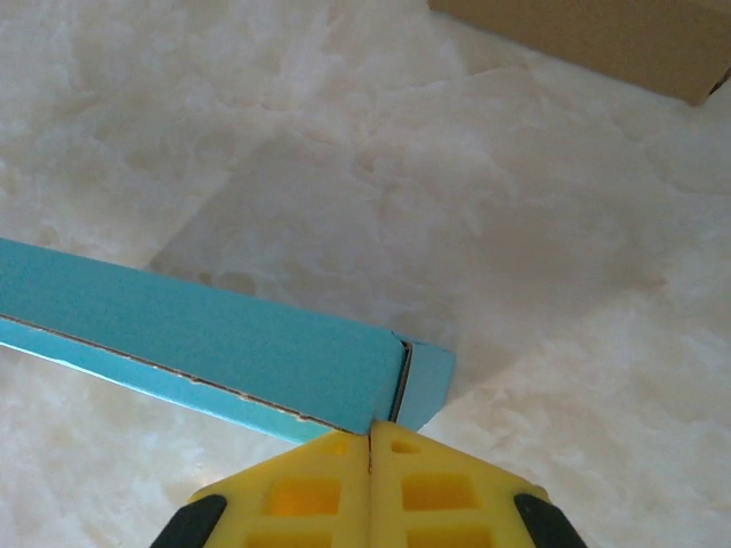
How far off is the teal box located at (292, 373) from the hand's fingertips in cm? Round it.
2
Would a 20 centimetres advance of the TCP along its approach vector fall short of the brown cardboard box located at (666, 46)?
No.
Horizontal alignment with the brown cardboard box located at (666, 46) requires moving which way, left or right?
right
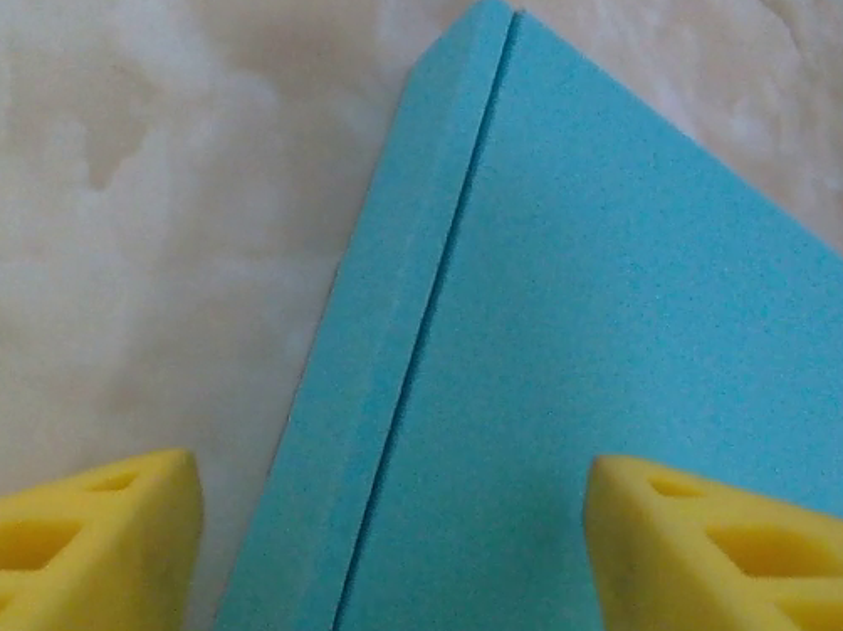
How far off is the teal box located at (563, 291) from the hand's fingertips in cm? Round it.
4
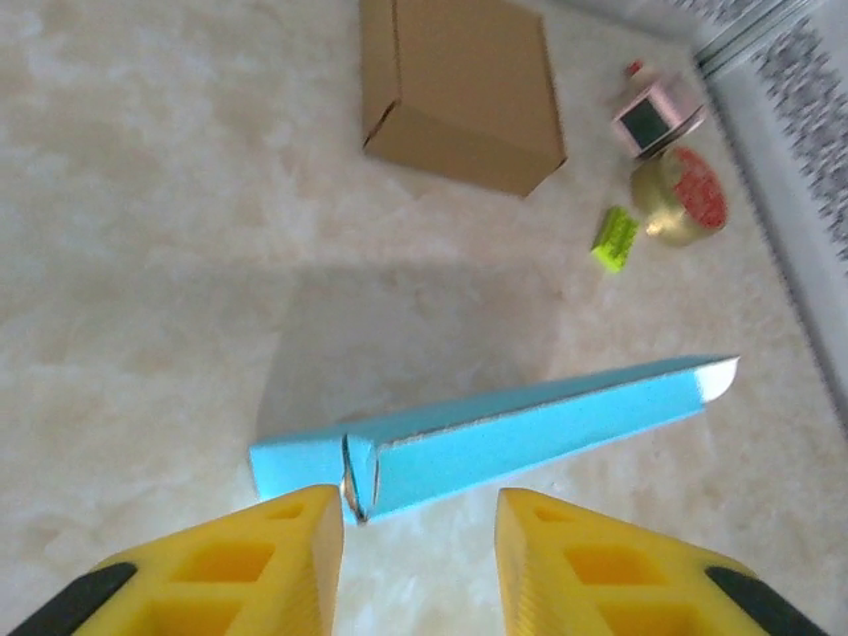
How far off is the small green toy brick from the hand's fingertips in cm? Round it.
44
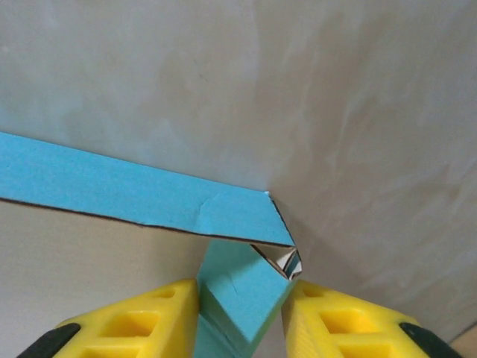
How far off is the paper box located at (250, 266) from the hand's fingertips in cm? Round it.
2
